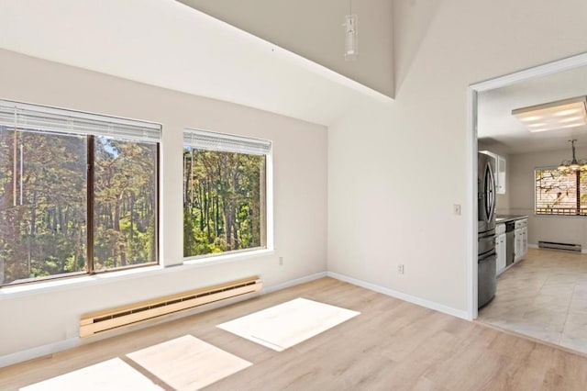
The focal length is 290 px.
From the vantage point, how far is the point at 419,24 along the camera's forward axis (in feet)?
11.2

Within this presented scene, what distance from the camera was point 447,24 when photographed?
125 inches

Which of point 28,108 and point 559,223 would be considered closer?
point 28,108

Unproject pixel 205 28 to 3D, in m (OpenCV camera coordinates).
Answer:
(-0.74, -1.41, 2.47)

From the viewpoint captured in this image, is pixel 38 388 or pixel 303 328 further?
pixel 303 328

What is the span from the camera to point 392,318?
307cm

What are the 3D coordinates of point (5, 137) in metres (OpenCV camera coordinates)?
(-2.33, -0.47, 2.37)

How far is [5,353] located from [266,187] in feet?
9.56

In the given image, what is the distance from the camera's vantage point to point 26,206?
8.09 ft

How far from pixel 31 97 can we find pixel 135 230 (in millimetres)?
1418

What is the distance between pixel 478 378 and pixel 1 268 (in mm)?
3724

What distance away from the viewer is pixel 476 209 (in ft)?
9.93

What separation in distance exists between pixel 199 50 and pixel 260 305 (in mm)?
2798

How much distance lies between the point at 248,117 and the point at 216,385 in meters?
2.87

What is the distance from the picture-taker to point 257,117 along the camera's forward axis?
3.82m

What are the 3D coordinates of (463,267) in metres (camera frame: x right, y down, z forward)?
(1.79, 0.76, 3.07)

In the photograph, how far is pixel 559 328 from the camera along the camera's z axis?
9.14 ft

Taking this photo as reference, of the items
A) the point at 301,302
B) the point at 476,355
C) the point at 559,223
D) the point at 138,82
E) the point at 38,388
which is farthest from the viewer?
the point at 559,223

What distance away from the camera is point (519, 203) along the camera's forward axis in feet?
24.5

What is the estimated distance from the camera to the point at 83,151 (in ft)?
8.96

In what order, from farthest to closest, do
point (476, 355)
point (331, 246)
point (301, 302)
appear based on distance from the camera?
1. point (331, 246)
2. point (301, 302)
3. point (476, 355)

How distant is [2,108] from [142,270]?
1.75 m
